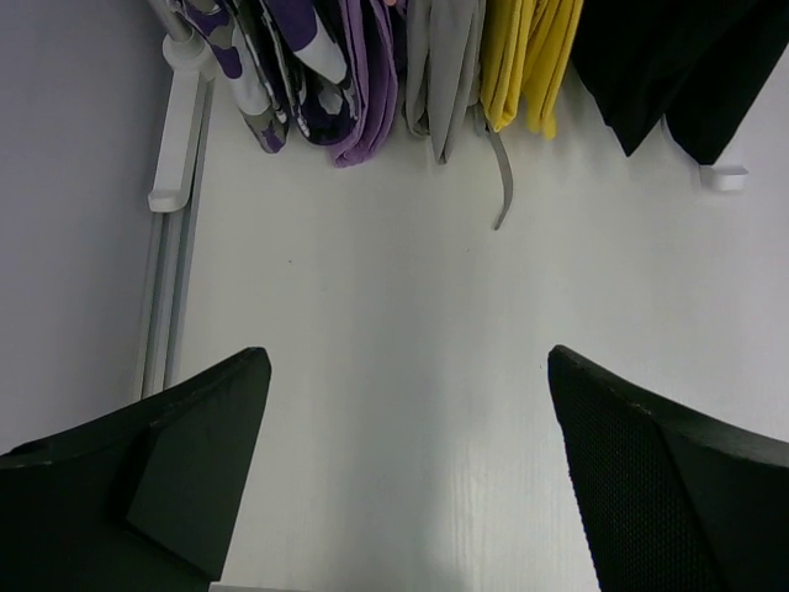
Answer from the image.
What is the depth value of the yellow garment seen at [530, 33]? (Unit: millimetres) Spell it out. Answer: three hundred forty-two millimetres
How much left-right adjustment before the fingers are lined up with the yellow garment seen at [530, 33]? (Unit: millimetres) Spell it out. Answer: eighty-nine millimetres right
